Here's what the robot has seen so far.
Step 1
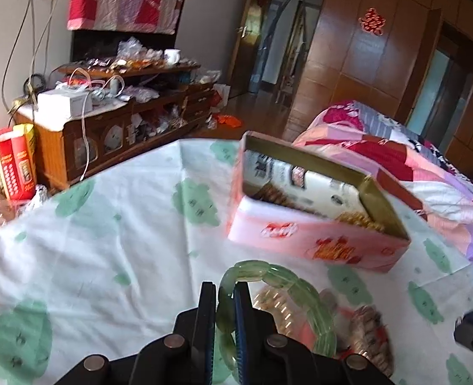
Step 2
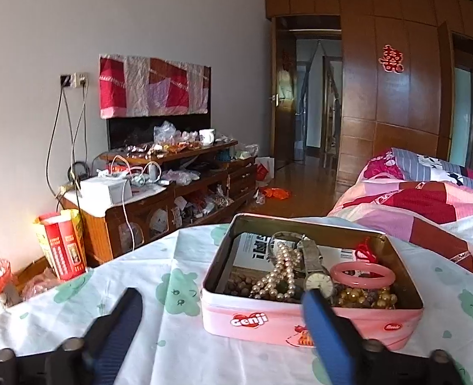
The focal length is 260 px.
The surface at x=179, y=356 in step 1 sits 64 mm from the camera.
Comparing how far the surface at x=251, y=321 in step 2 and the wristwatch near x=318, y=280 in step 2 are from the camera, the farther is the wristwatch near x=318, y=280 in step 2.
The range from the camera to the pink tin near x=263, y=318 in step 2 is 182 mm.
